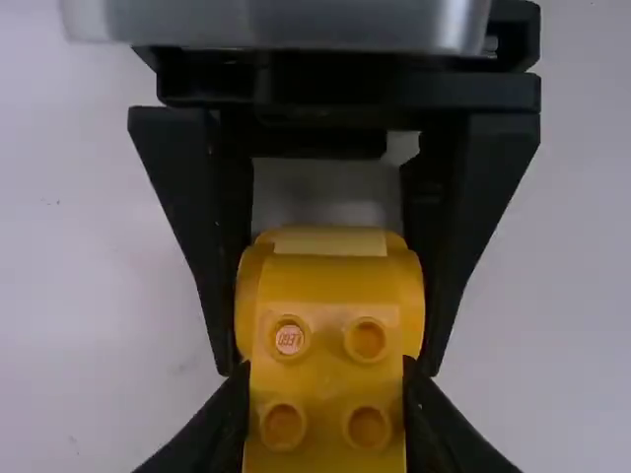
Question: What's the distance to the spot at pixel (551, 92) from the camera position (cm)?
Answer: About 17.0 cm

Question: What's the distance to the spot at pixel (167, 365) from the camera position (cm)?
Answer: About 13.3 cm

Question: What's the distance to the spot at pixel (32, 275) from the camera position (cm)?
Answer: About 14.4 cm

